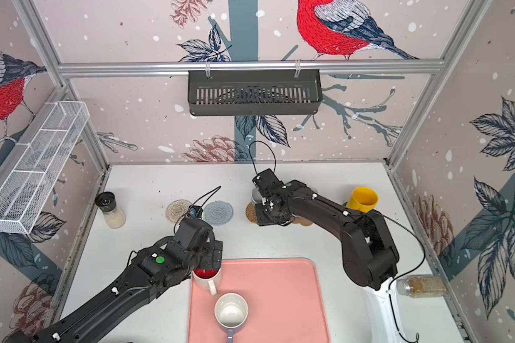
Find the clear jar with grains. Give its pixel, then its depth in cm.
(425, 286), 85.0 cm
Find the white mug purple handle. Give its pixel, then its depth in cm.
(231, 311), 84.6 cm
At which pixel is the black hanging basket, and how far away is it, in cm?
(252, 93), 107.3 cm
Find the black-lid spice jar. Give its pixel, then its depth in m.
(105, 201), 0.974 m
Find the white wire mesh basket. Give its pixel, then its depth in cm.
(67, 119), 93.8 cm
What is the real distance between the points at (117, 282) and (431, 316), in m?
0.852
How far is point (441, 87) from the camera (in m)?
0.980
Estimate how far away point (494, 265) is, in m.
0.777
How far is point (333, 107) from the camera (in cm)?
109.3
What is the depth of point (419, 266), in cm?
54.9
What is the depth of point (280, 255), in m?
0.974
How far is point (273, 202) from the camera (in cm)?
75.8
